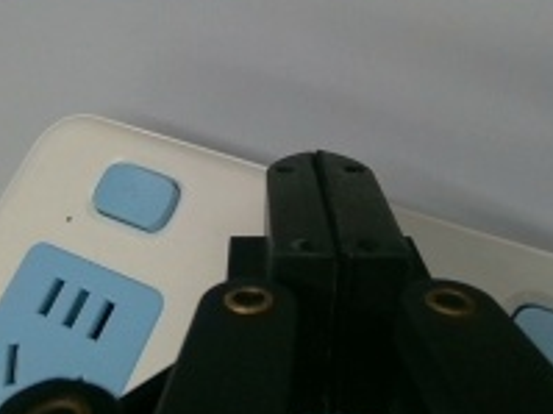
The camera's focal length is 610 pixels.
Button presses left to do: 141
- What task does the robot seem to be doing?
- Pressing a power strip button
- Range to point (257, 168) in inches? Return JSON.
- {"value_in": 4.9}
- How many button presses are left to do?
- There are 141 button presses left to do.
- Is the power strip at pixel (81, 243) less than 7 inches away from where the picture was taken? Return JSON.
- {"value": true}
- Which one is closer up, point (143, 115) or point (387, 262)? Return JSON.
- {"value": "point (387, 262)"}
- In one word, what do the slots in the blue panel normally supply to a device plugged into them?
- Electricity
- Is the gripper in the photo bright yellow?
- No, the gripper is black.
